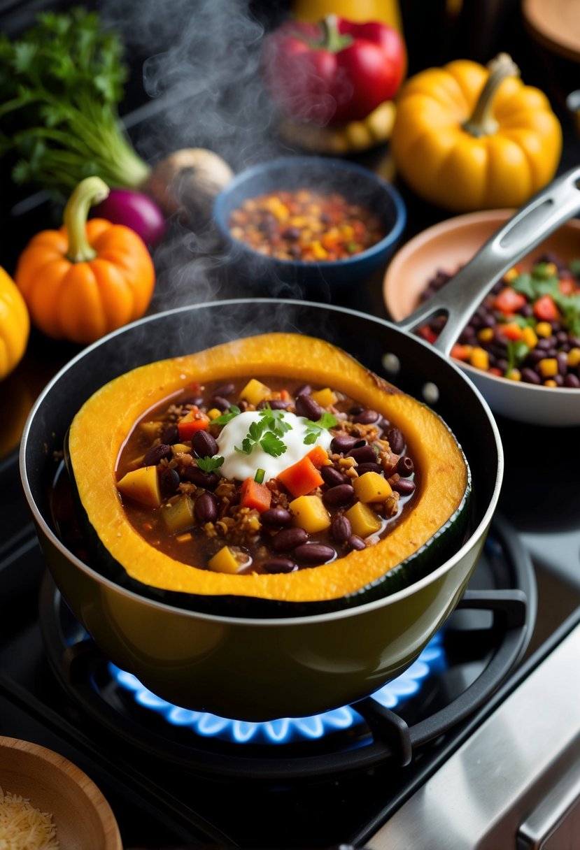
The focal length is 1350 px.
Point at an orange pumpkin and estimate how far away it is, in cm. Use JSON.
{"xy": [86, 272], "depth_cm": 85.0}
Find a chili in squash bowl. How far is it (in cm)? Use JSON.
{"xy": [266, 479], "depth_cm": 62.8}
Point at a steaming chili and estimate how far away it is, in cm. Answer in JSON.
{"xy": [259, 502], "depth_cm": 61.5}
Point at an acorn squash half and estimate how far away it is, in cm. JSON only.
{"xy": [273, 588], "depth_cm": 57.3}
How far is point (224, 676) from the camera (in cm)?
56.7
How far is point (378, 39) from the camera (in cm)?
105.1
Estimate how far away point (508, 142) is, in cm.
97.7
